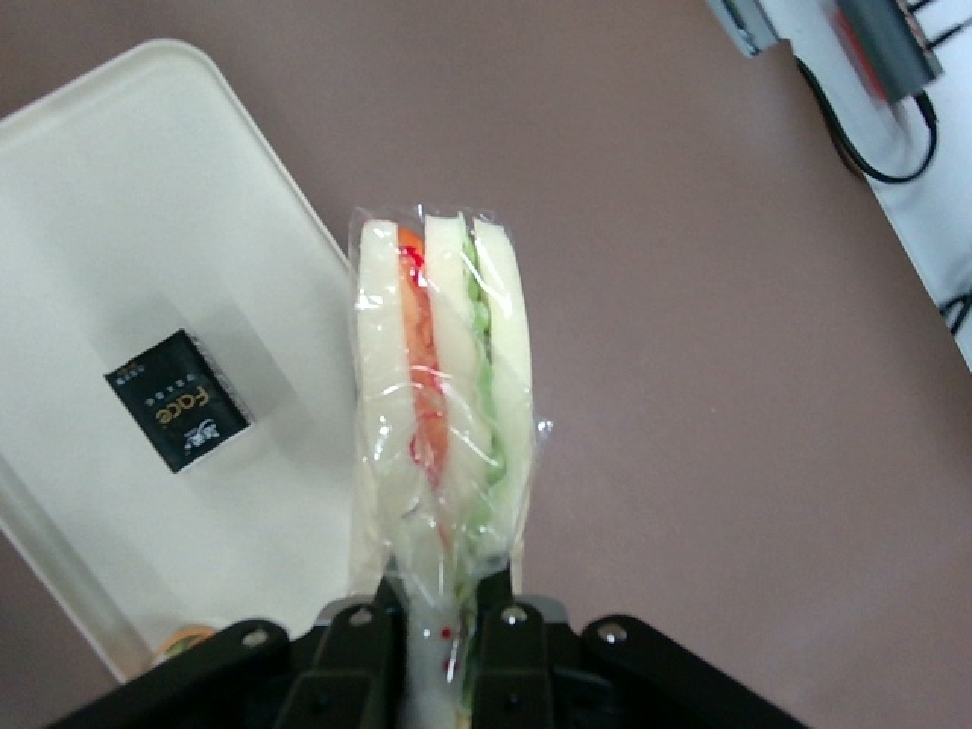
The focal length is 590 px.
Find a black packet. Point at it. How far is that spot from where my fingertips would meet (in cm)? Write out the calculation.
Where the fingertips would meet: pixel (456, 566), depth: about 15.5 cm
Black packet: pixel (173, 391), depth: about 35.3 cm
Ahead = object depth - fingertip depth = 35.3 - 15.5 = 19.8 cm
Right of the fingertips: about -18.4 cm
Down from the fingertips: about -3.8 cm
Straight-line distance = sqrt(ahead^2 + right^2 + down^2) = sqrt(19.8^2 + (-18.4)^2 + (-3.8)^2) = 27.3 cm
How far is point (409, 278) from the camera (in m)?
0.165
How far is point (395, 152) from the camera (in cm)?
40.2
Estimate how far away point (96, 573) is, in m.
0.370
